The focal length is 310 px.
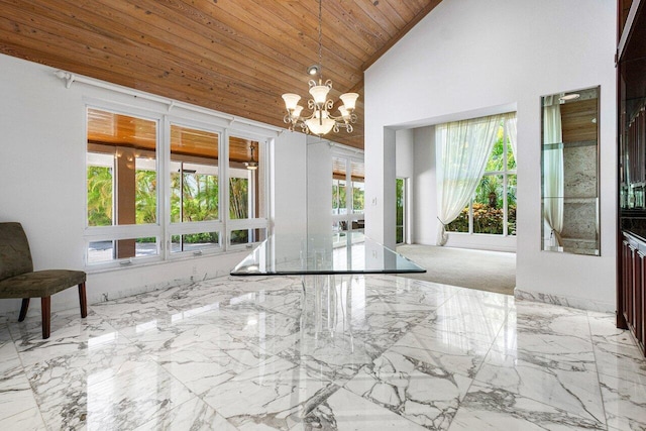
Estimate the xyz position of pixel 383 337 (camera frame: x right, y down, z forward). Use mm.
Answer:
(493, 1003, 2537)

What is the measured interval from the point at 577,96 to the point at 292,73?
3382mm

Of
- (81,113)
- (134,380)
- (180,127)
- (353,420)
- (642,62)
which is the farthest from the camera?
(180,127)

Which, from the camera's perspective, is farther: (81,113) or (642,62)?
(81,113)

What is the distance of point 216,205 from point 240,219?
483mm

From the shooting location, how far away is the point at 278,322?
2.88 m

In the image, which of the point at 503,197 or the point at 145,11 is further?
the point at 503,197

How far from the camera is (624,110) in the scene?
256 centimetres

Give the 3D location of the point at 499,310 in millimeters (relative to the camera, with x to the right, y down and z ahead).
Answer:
(1807, 973, 3168)

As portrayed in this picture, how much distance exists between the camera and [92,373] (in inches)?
78.7

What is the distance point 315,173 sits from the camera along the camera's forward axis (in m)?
5.95

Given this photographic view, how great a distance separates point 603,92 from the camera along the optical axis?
3.05 meters

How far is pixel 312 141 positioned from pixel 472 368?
464 cm

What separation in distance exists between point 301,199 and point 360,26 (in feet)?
9.91

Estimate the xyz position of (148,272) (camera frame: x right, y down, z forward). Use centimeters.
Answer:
(-222, 72, 394)

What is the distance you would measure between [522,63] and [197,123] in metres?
4.25

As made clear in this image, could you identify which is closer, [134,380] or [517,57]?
[134,380]

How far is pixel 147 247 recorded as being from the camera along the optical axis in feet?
13.3

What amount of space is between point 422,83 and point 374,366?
3.74m

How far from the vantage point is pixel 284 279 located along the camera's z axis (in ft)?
15.2

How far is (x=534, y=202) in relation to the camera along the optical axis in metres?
3.46

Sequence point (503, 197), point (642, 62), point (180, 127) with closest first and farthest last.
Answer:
point (642, 62) → point (180, 127) → point (503, 197)

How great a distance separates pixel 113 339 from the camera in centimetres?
252
